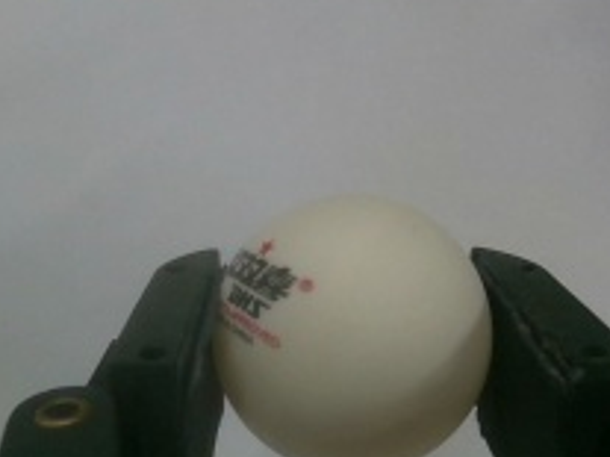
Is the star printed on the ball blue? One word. Red
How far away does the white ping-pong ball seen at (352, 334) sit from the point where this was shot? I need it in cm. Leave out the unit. 7.0
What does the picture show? A white ping-pong ball with black and red printing is held between two dark gripper jaws against a plain pale grey background.
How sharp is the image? Slightly blurry and low-resolution
